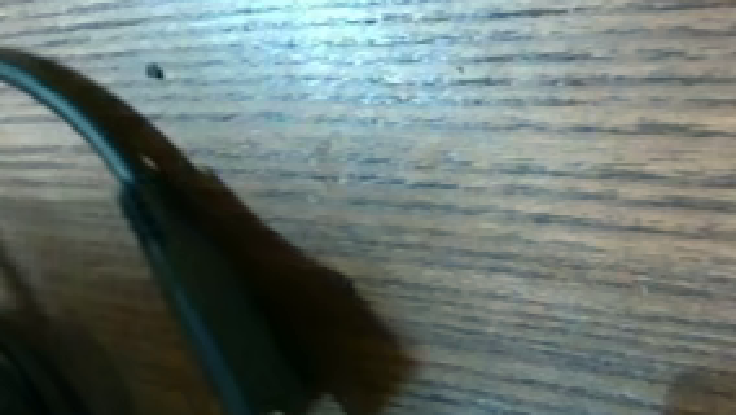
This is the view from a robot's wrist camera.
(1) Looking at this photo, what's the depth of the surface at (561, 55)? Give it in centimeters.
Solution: 9.9 cm
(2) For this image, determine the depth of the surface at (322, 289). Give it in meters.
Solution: 0.123 m
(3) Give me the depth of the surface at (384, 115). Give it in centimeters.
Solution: 11.2 cm
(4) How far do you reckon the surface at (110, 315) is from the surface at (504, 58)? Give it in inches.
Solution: 3.4 in
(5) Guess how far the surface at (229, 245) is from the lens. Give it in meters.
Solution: 0.131 m
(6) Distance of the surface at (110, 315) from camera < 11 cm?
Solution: no
